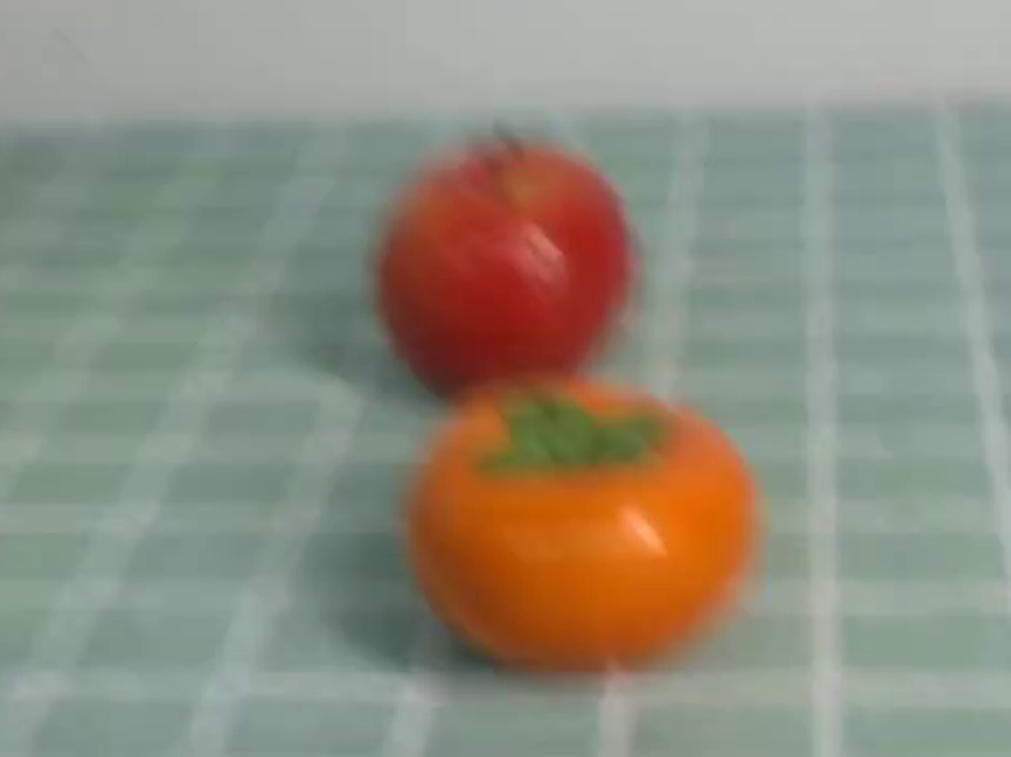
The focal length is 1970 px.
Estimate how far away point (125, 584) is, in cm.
53.6
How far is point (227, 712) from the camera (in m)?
0.482
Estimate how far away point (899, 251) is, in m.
0.667
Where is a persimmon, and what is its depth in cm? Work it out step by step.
Location: (588, 488)
Edge pixels: (407, 525), (757, 525)
Size in pixels = 757 − 407 = 350 px
True size ≈ 8.1 cm
Depth = focal length × true size / size in pixels = 1970 × 8.1 / 350 = 45.6 cm
